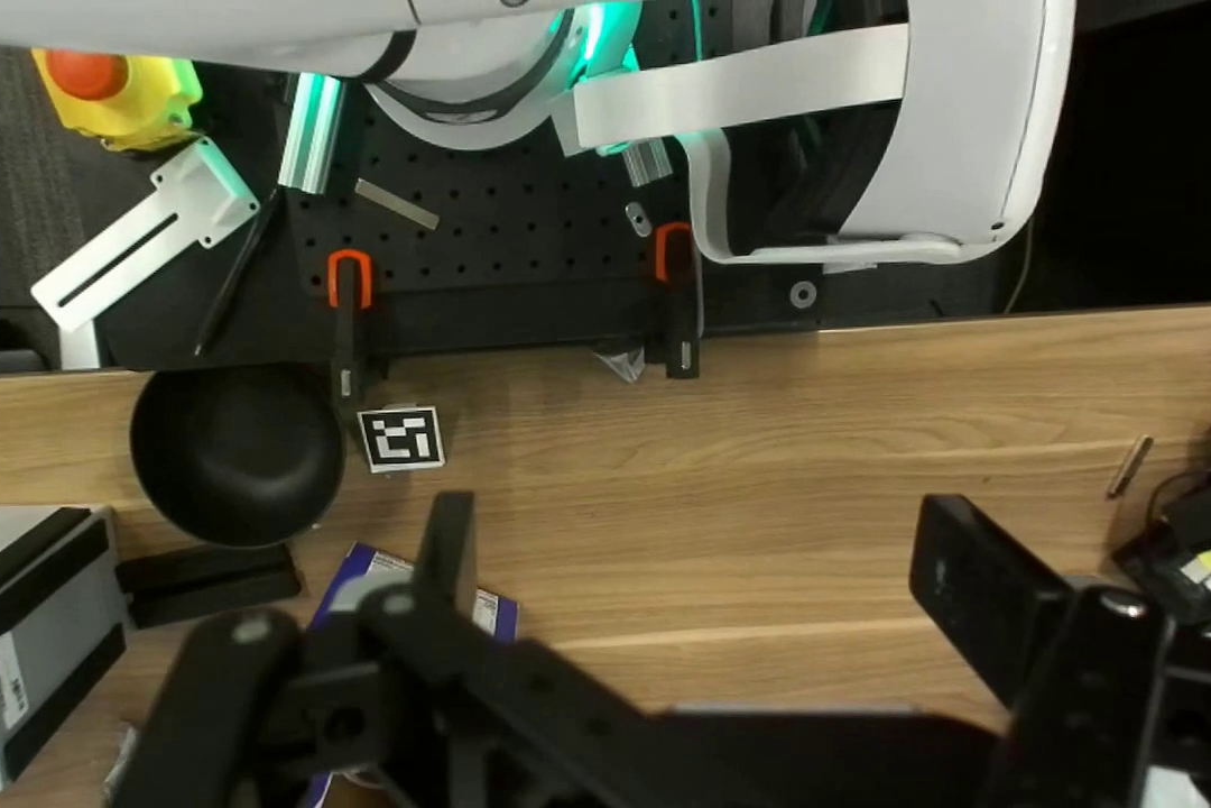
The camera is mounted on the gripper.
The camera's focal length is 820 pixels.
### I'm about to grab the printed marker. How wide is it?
about 66 millimetres

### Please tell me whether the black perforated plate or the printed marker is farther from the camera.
the printed marker

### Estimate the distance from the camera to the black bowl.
about 729 millimetres

